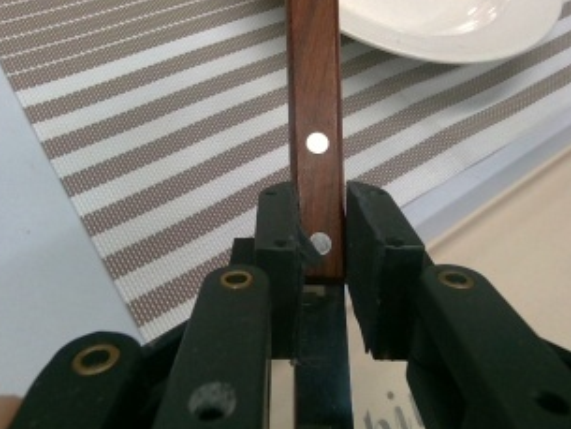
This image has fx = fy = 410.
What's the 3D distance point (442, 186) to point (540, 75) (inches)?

5.1 in.

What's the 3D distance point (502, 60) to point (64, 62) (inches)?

10.7 in.

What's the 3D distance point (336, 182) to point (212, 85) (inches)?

5.8 in.

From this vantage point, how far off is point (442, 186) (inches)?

8.6 in.

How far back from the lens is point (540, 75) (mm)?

273 mm.

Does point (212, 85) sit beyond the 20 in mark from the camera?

No.

